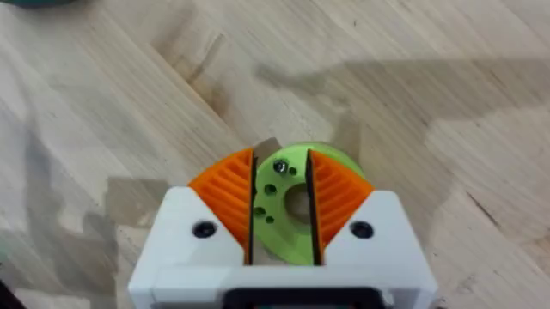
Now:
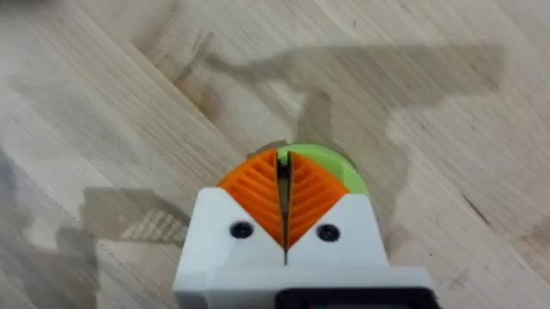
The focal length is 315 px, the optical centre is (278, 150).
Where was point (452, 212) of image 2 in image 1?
[457, 211]
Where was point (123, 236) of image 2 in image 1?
[140, 223]
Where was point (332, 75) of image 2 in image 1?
[334, 73]
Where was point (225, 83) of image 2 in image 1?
[234, 81]
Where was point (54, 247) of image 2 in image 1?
[80, 231]
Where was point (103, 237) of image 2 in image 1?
[122, 223]
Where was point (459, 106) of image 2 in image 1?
[462, 102]
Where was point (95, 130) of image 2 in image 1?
[118, 124]
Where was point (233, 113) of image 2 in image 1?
[240, 109]
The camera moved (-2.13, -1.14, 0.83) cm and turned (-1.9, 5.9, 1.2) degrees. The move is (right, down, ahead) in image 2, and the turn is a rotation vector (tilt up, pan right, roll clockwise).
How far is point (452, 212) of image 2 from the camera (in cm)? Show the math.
Match in image 1: (457, 211)
Lens distortion: small
With the camera's turn undone = (457, 211) rotated by (1.9, -5.9, -1.2) degrees = (417, 194)
Parallax in x = 417 - 452 = -35 px
Pixels from centre = 417 - 278 = 139 px
Depth = (focal length · move right - pixels from centre · move ahead) / parallax = (315 · (-2.13) - 139 · 0.83) / (-35) = (-670.95 - 115.37) / (-35) = -786.32 / (-35) = 22.5 cm
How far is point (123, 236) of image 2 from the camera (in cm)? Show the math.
Match in image 1: (140, 223)
Lens distortion: small
With the camera's turn undone = (140, 223) rotated by (1.9, -5.9, -1.2) degrees = (102, 219)
Parallax in x = 102 - 123 = -21 px
Pixels from centre = 102 - 278 = -176 px
Depth = (focal length · move right - pixels from centre · move ahead) / parallax = (315 · (-2.13) - (-176) · 0.83) / (-21) = (-670.95 - (-146.08)) / (-21) = -524.87 / (-21) = 25.0 cm
